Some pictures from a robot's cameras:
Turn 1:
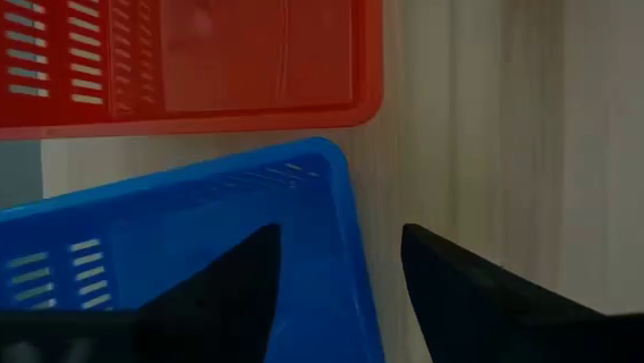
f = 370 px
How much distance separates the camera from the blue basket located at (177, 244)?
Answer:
Around 20 centimeters.
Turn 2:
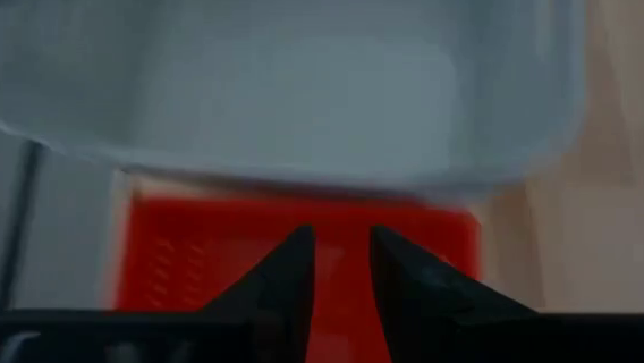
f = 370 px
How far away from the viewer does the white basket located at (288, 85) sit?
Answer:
I'd say 26 centimeters.
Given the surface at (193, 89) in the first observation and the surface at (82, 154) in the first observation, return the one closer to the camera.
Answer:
Pretty sure it's the surface at (193, 89) in the first observation.
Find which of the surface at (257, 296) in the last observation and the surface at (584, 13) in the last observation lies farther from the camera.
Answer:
My answer is the surface at (584, 13) in the last observation.
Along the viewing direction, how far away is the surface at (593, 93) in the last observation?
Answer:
I'd say 26 centimeters.
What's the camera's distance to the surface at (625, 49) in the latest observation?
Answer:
27 centimeters, roughly.
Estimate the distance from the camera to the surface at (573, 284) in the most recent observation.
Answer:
23 centimeters from the camera.
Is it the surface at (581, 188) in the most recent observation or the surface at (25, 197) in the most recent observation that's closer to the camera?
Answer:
the surface at (581, 188) in the most recent observation
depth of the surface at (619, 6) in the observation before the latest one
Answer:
17 centimeters from the camera.
